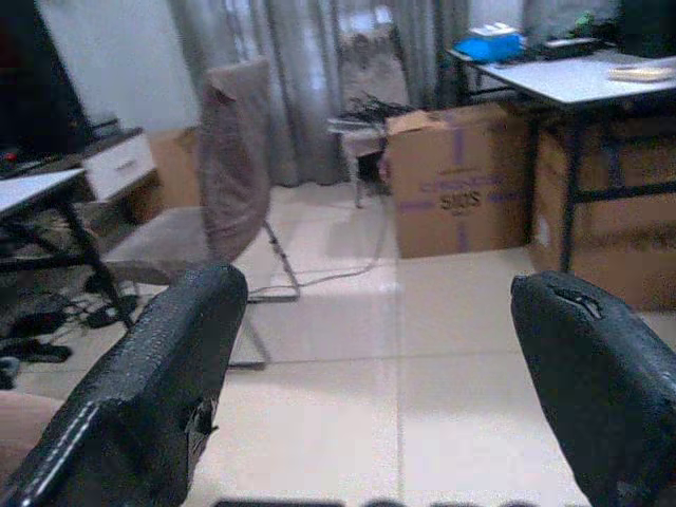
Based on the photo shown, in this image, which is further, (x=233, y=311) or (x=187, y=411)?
(x=233, y=311)

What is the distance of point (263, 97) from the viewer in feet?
3.968

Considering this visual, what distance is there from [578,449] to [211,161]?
107.5cm

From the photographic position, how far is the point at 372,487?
0.976m

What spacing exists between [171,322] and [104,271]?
1.293 meters

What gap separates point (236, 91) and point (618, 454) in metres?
1.086

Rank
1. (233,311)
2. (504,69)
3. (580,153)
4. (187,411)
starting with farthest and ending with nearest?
(504,69) → (580,153) → (233,311) → (187,411)

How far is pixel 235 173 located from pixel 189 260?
27.7cm

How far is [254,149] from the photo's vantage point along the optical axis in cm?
116.2

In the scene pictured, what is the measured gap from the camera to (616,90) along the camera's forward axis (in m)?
0.867

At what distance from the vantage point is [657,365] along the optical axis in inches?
2.40

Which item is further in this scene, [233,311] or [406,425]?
[406,425]

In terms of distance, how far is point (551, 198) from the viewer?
128.3 cm

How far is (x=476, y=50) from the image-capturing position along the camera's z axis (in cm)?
153.4

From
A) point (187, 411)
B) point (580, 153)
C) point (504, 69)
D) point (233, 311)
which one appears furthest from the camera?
point (504, 69)

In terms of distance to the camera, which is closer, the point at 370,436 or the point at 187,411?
the point at 187,411

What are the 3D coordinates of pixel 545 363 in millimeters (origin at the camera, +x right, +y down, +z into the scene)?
(41, 22, 86)

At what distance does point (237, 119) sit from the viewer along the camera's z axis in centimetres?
104.2

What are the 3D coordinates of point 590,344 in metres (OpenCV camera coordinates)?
(0.041, 0.015, 0.070)

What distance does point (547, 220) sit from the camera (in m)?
1.349

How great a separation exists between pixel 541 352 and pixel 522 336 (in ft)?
0.036

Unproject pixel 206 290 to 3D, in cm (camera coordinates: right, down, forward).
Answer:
(-2.5, 0.7, 8.1)

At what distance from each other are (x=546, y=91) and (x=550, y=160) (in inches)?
14.62
